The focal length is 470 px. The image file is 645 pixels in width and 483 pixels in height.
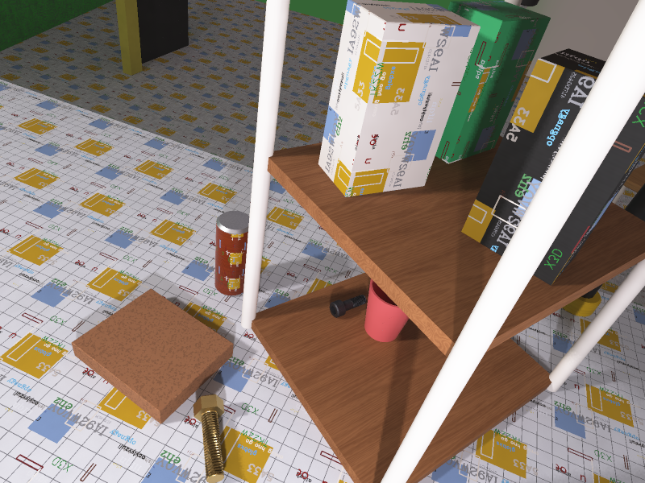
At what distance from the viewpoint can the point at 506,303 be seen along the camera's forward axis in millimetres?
295

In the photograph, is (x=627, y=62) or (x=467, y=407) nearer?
(x=627, y=62)

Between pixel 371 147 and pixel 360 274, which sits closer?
pixel 371 147

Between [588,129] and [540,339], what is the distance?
63.9 centimetres

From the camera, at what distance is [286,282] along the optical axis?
78.4 cm

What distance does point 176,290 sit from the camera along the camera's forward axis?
2.402ft

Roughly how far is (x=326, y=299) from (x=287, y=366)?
0.14 meters

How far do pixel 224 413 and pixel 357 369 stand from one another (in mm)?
186

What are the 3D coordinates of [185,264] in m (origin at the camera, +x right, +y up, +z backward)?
(-0.228, -0.038, -0.779)

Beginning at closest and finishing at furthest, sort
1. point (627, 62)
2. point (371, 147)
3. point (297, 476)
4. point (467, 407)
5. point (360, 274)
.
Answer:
1. point (627, 62)
2. point (371, 147)
3. point (297, 476)
4. point (467, 407)
5. point (360, 274)

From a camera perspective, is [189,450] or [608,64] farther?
[189,450]

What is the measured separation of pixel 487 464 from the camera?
59.2cm

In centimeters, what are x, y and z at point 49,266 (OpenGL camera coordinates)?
(-42.3, -3.8, -72.8)

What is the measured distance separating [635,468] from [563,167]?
58.9cm

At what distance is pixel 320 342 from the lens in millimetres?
677

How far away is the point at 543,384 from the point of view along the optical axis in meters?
0.68

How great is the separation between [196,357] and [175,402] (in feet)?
0.20

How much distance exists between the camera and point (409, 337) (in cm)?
71.1

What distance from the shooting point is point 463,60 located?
43.3 centimetres

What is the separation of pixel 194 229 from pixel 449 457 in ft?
1.82

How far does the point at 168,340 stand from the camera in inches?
24.59

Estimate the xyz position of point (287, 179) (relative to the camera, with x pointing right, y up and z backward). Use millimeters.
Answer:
(-37, 66, -495)

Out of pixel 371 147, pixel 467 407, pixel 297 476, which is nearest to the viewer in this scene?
pixel 371 147
